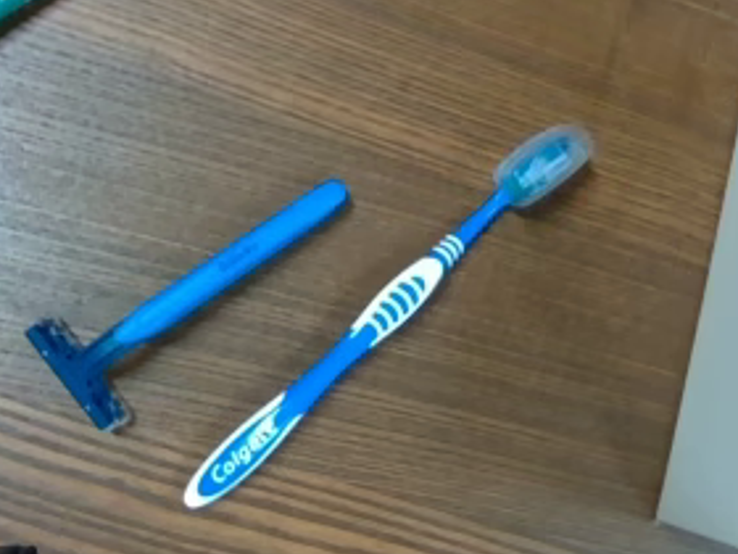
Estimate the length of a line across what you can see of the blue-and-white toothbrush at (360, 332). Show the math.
True size ~ 18.7 cm
Edges: (184, 496), (580, 128)
Apparent size = sqrt((580 - 184)**2 + (496 - 128)**2) = 541 px
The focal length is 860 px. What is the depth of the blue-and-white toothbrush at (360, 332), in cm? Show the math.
Distance from the camera = focal length * true size / apparent size = 860 * 18.7 / 541 = 29.7 cm
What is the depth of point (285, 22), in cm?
31.0
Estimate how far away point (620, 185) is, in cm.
33.6
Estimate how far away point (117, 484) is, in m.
0.280
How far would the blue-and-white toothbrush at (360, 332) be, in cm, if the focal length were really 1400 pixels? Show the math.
Distance from the camera = focal length * true size / apparent size = 1400 * 18.7 / 541 = 48.4 cm
